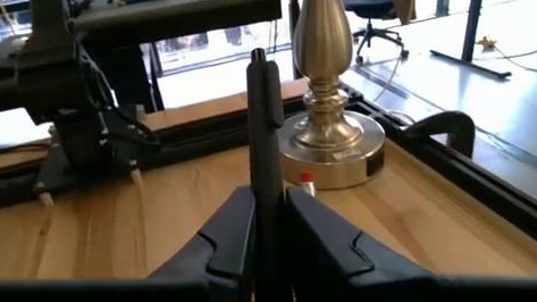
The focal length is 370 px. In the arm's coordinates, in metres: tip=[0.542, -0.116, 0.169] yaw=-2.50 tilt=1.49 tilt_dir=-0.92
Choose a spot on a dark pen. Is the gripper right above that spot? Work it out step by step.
Dark pen: at (263, 127)
Going straight down, the gripper lands at: (272, 202)
Error right in the picture ≈ 0.000 m
Error up in the picture ≈ 0.013 m
Picture right, in the arm's axes = (cos(yaw), sin(yaw)) = (cos(-2.50), sin(-2.50)) = (-0.801, -0.598)
Picture up, in the arm's axes = (-sin(yaw), cos(yaw)) = (0.598, -0.801)
Move = error right × picture right + error up × picture up = 0.000 × (-0.801, -0.598) + 0.013 × (0.598, -0.801) = (0.008, -0.010) m
New position = tip + move = (0.542, -0.116) + (0.008, -0.010) = (0.550, -0.126) m
Length of the move = √(0.008² + (-0.010)²) = 0.013 m
Lined up (within 0.02 m)? 0.013 < 0.02, so yes
